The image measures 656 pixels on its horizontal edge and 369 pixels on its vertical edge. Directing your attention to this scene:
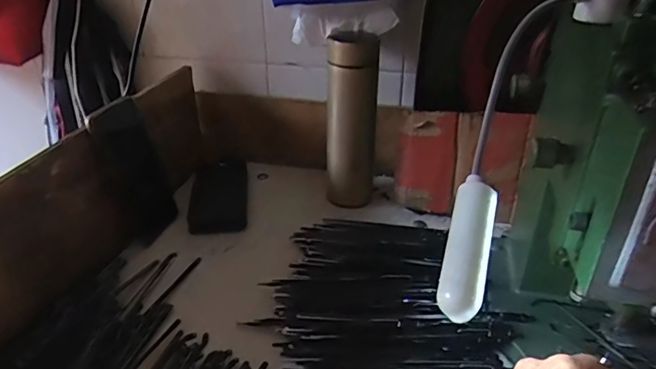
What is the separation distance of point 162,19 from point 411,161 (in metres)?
0.429

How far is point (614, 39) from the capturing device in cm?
31.6

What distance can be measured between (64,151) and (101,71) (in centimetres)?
26.1

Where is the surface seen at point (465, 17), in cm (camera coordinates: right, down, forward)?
(15.4, -18.8, 55.5)

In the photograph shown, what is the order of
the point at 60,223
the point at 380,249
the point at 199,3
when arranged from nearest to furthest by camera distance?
the point at 60,223 < the point at 380,249 < the point at 199,3

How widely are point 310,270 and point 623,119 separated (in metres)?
0.343

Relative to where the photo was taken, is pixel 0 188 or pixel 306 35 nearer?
pixel 0 188

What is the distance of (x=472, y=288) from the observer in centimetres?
26.7

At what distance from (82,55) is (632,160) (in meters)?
0.693

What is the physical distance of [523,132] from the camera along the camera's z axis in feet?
1.937

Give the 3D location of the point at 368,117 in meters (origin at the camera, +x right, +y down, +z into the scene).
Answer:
(0.051, -0.084, 0.618)

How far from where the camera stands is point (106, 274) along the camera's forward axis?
53.1 centimetres

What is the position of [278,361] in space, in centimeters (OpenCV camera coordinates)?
(-4.5, 16.1, 44.9)

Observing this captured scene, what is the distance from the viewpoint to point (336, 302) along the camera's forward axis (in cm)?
49.9

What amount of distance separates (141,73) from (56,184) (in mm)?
338

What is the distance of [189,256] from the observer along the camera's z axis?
58.4 cm

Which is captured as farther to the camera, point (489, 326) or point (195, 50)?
point (195, 50)

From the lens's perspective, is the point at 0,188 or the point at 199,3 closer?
the point at 0,188

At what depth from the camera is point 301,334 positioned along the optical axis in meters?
0.467

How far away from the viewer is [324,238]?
1.958 ft

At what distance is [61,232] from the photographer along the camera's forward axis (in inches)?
19.19

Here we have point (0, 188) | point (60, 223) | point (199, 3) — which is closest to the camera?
point (0, 188)

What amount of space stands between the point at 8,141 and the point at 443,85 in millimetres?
782
